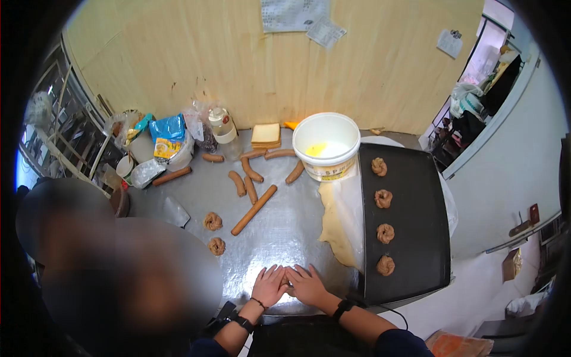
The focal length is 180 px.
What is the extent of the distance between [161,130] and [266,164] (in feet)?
1.794

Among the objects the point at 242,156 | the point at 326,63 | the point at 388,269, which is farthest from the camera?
the point at 242,156

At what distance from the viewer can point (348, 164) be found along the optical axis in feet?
2.049

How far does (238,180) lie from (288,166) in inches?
8.41

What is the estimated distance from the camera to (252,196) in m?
0.676

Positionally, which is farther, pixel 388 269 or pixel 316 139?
pixel 316 139

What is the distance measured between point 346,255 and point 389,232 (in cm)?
16.7

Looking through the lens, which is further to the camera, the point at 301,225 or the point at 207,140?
the point at 207,140

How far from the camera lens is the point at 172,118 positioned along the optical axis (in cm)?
70.0

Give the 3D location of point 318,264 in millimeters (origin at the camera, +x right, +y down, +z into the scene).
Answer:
(82, 297, 589)

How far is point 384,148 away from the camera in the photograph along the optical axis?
0.720 metres

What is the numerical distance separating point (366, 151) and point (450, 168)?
1667 mm

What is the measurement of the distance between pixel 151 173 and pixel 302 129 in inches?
32.26

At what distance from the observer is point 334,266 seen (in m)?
0.580

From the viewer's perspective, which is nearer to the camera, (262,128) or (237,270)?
(237,270)

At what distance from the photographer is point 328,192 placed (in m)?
0.681

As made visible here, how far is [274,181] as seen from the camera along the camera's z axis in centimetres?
71.9

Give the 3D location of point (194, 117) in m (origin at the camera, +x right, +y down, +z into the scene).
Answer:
(-0.438, -0.274, 0.675)

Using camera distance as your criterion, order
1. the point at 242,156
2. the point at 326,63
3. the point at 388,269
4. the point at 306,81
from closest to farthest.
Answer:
1. the point at 388,269
2. the point at 326,63
3. the point at 306,81
4. the point at 242,156

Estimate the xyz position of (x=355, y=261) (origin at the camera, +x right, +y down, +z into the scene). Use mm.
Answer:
(203, 273, 546)

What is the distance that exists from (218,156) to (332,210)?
532 mm

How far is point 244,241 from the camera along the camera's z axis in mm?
615

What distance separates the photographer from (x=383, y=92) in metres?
0.654
